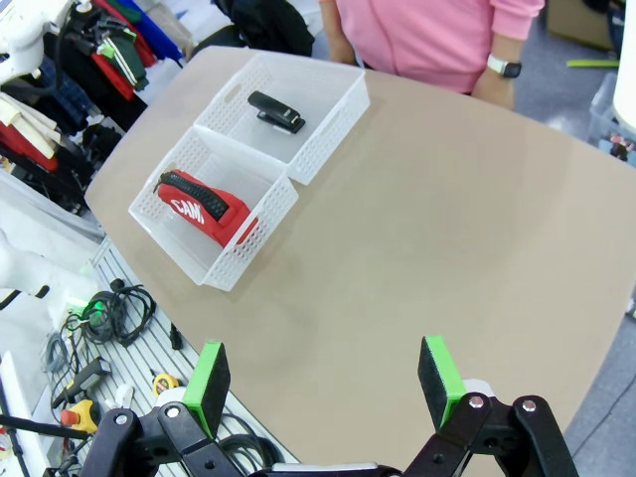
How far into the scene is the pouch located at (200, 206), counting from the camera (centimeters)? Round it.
54 centimeters
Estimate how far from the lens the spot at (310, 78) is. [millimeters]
654 millimeters
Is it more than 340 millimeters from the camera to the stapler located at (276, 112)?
Yes
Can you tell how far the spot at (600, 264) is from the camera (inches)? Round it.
14 inches
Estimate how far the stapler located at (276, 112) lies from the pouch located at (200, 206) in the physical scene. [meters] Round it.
0.23 meters
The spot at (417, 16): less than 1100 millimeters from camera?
Yes
